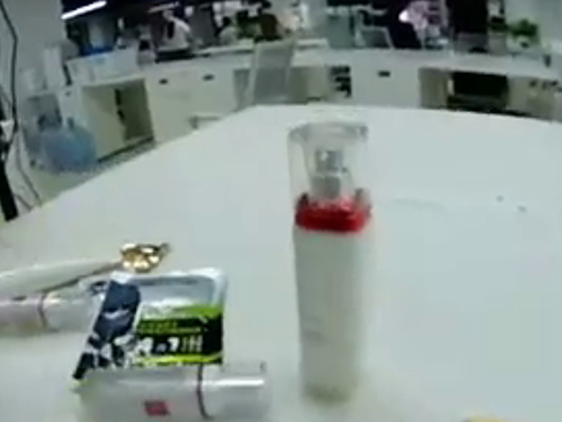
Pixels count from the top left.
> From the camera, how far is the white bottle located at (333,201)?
The estimated depth of the white bottle located at (333,201) from the camera is 21.1 cm.
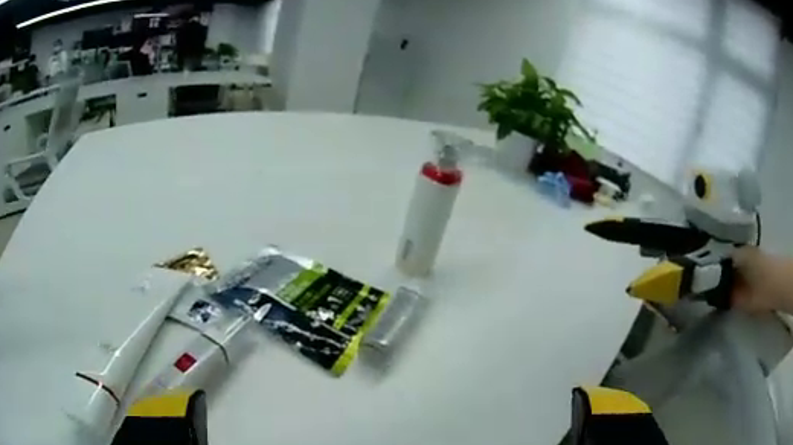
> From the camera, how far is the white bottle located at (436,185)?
The estimated depth of the white bottle located at (436,185) from the camera is 32.0 cm.
